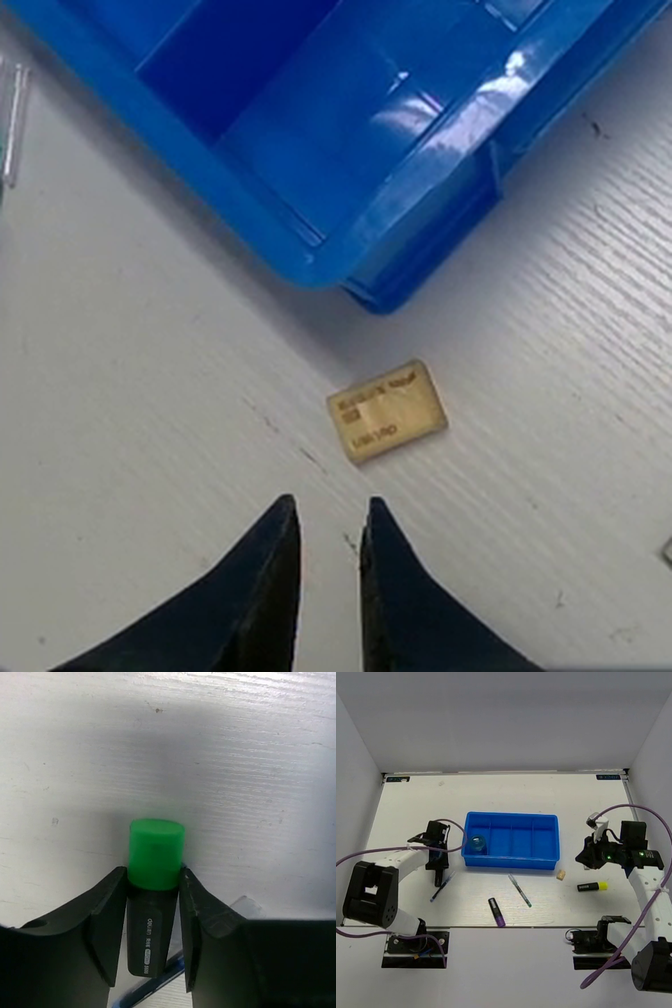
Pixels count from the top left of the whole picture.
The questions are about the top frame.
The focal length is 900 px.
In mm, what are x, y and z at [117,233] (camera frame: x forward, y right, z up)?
(321, -77, 35)

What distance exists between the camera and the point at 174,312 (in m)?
0.31

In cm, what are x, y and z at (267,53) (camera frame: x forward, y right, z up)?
(29.5, -2.2, 9.0)

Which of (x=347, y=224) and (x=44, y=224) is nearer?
(x=347, y=224)

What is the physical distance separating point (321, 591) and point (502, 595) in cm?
5.9

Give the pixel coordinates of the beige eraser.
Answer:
(388, 413)

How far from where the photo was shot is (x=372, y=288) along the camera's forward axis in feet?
0.88

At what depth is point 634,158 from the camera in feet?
0.91

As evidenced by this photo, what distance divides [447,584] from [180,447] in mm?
101

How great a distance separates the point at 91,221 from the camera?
0.32 m

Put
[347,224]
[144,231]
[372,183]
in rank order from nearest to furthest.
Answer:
1. [347,224]
2. [372,183]
3. [144,231]

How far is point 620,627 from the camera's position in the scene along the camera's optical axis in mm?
262

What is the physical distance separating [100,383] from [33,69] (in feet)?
0.39

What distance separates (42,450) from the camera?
32.0cm

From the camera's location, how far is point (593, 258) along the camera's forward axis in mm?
278

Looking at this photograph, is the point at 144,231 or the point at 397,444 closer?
the point at 397,444

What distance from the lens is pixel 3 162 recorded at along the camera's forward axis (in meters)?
0.34

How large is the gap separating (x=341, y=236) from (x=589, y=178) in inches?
4.20
